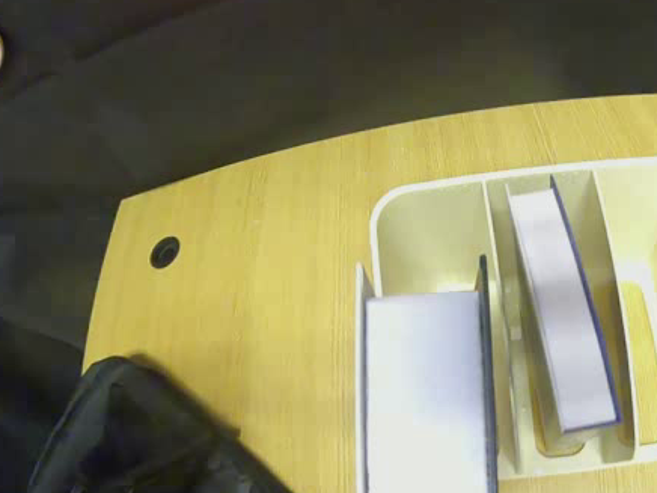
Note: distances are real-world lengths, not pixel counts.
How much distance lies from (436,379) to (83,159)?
70.6cm

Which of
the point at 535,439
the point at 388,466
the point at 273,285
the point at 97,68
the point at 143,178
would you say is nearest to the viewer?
the point at 388,466

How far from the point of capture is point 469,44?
1.492 ft

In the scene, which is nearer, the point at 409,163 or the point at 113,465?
the point at 113,465

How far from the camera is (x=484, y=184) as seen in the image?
0.333m

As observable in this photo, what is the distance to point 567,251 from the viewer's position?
24.0 centimetres

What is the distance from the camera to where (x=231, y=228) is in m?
0.668

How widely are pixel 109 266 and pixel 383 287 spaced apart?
22.47 inches

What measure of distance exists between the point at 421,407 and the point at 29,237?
0.956 meters

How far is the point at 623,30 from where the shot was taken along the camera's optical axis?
39.1 cm

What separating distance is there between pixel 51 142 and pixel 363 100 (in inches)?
17.29

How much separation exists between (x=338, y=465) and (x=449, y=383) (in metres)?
0.393

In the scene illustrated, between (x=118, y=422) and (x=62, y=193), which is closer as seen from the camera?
(x=118, y=422)

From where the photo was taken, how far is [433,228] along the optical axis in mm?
385

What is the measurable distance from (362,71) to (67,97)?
1.176 feet

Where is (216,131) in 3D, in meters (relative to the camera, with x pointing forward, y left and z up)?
(0.632, 0.155, 0.178)

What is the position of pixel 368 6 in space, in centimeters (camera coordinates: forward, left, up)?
(40.8, -2.5, 26.0)

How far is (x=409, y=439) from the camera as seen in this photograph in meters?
0.108

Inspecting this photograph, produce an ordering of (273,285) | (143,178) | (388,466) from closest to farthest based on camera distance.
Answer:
(388,466), (273,285), (143,178)

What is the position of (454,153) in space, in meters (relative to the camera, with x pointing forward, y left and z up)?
(0.591, -0.154, 0.138)

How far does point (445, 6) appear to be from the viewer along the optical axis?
40.2 cm

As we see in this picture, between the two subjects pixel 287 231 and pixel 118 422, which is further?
pixel 287 231

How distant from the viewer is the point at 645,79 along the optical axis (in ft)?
1.535
